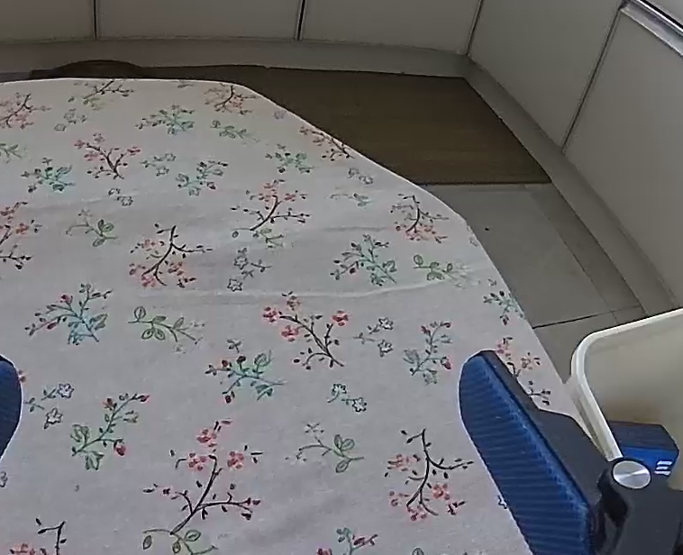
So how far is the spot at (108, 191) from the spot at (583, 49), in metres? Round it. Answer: It comes to 0.82 metres.
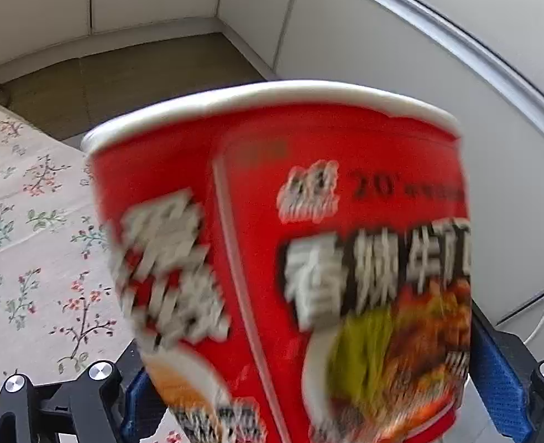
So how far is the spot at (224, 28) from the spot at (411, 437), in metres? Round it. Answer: It comes to 1.17 metres.
